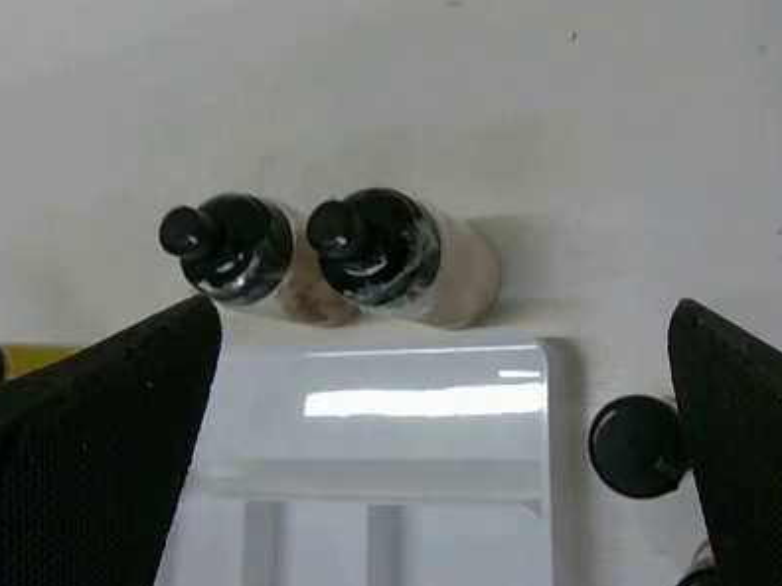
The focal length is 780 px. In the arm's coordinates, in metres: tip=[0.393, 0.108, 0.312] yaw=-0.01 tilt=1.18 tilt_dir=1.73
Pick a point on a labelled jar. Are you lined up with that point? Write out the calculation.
Labelled jar: pixel (403, 259)
Going straight down, the gripper lands at: (671, 391)
Offset right in the picture ≈ -0.101 m
Offset up in the picture ≈ 0.056 m
Picture right, in the arm's axes = (cos(yaw), sin(yaw)) = (cos(-0.01), sin(-0.01)) = (1.000, -0.010)
Picture up, in the arm's axes = (-sin(yaw), cos(yaw)) = (0.010, 1.000)
Move = offset right × picture right + offset up × picture up = -0.101 × (1.000, -0.010) + 0.056 × (0.010, 1.000) = (-0.100, 0.057) m
Target = tip + move = (0.393, 0.108) + (-0.100, 0.057) = (0.293, 0.165) m
Distance to move = √((-0.100)² + 0.057²) = 0.115 m
Lined up (within 0.02 m)? 0.115 ≥ 0.02, so no
